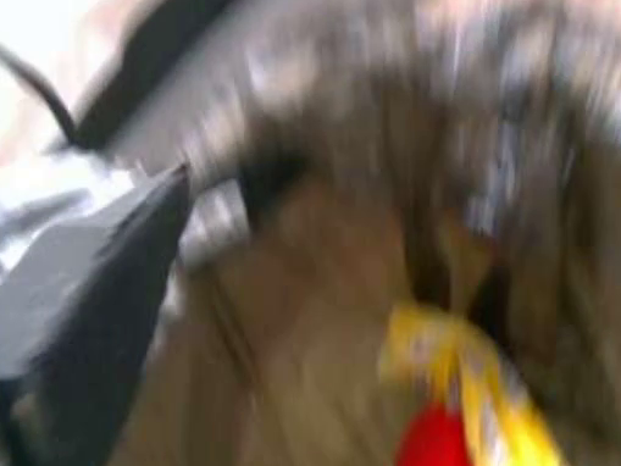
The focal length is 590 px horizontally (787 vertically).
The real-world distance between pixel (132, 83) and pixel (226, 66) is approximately 12 centimeters.
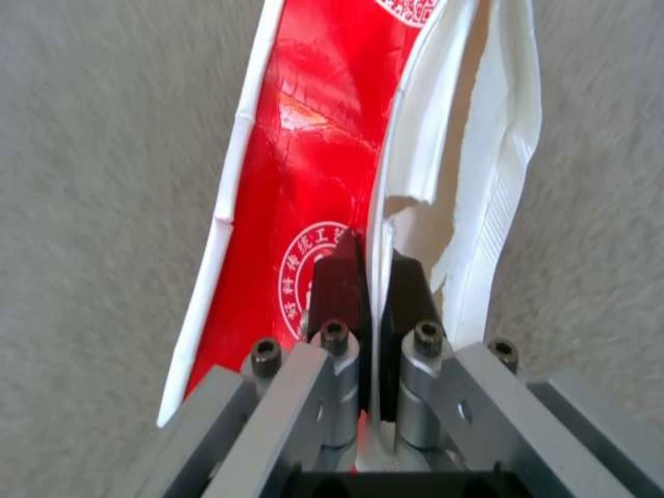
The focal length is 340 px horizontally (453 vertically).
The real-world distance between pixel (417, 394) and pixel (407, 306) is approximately 2 centimeters.
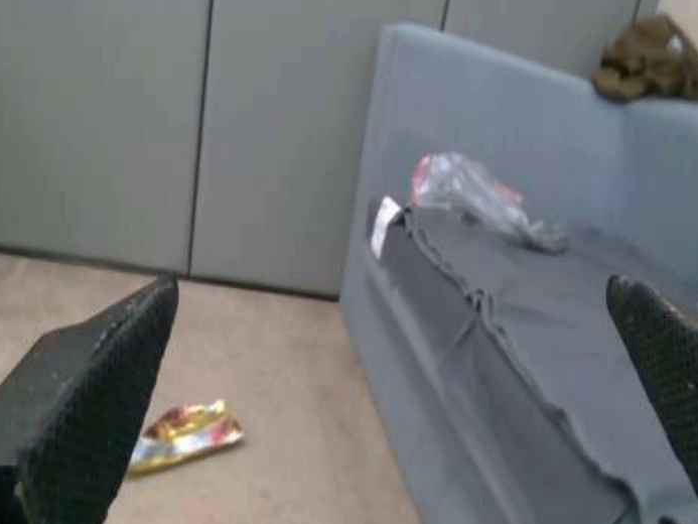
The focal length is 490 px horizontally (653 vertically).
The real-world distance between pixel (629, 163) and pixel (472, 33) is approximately 44 centimeters.
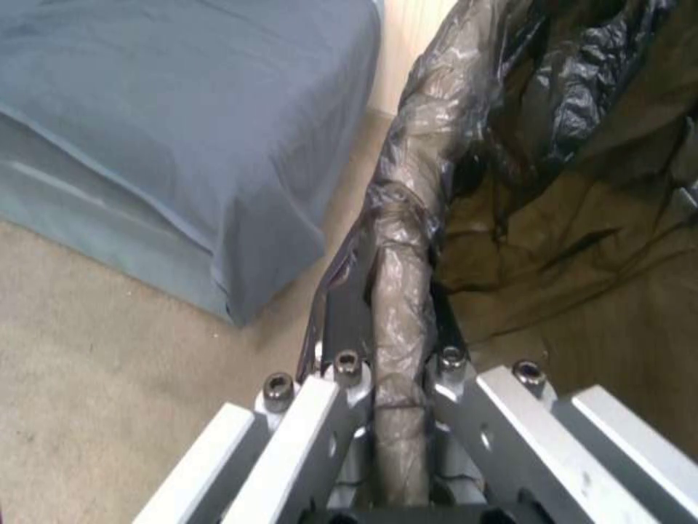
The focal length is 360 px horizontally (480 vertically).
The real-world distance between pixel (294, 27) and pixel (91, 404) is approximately 64 centimeters.
